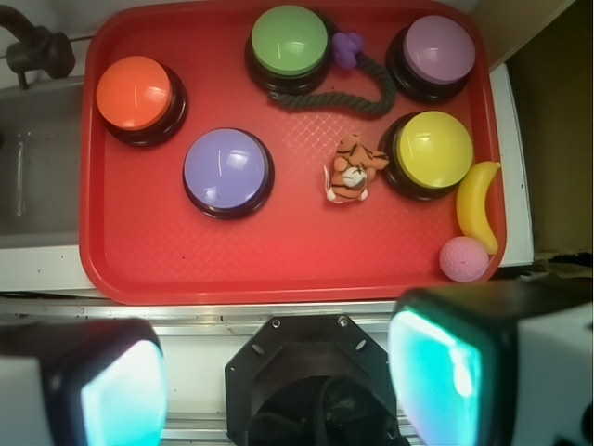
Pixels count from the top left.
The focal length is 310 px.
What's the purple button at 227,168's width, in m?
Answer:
roughly 0.079 m
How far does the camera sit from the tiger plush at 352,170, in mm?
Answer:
roughly 262 mm
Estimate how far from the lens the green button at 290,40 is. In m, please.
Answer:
roughly 0.273 m
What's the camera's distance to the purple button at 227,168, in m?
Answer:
roughly 0.261 m
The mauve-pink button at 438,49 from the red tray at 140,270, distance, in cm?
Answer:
roughly 35.0 cm
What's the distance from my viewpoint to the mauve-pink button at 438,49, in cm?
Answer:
roughly 27.7 cm
